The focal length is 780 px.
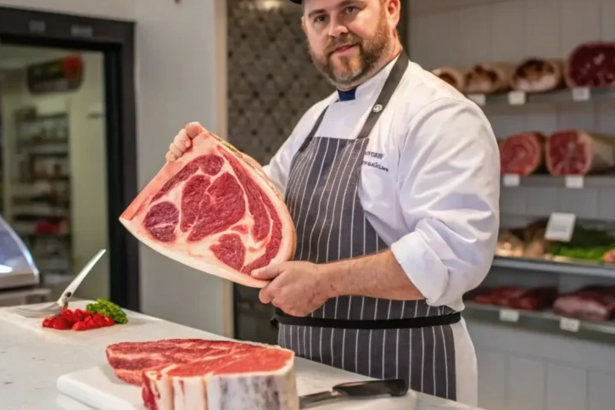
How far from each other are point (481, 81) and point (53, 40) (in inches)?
86.5

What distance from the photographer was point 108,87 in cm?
437

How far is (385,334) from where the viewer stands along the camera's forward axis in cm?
185

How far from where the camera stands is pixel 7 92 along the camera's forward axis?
13.4ft

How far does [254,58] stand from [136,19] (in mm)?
843

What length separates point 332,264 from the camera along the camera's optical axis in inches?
63.4

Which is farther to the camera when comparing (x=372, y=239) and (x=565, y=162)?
(x=565, y=162)

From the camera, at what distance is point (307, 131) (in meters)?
2.24

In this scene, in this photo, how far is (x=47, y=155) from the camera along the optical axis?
4295mm

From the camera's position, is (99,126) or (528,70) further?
(99,126)

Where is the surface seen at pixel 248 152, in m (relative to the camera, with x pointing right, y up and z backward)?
(-0.29, 0.26, -3.89)

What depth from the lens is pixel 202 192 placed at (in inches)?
77.0

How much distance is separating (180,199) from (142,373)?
61 centimetres

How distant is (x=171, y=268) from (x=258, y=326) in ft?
1.98

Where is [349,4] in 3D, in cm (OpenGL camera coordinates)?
(10, 49, -189)

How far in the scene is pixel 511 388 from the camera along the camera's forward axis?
386 centimetres

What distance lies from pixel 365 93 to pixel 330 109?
0.49 ft

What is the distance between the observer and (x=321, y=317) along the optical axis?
192cm

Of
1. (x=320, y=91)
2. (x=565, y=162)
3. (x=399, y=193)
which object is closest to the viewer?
(x=399, y=193)

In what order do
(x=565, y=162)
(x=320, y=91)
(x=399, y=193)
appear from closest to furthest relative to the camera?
(x=399, y=193)
(x=565, y=162)
(x=320, y=91)

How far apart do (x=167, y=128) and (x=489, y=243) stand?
281 cm

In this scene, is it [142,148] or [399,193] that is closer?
[399,193]

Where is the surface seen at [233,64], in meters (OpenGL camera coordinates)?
(-0.37, 0.70, -3.86)
